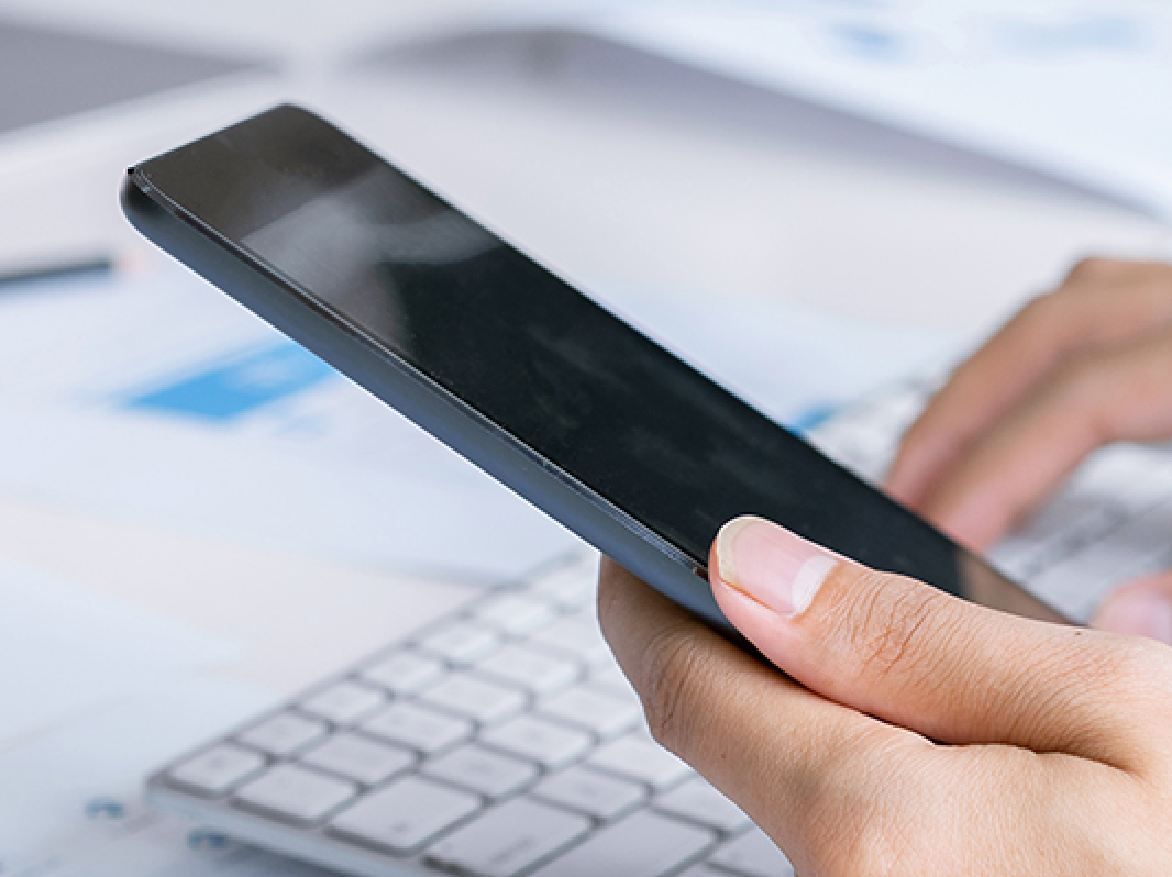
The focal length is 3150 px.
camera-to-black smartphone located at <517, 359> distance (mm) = 385
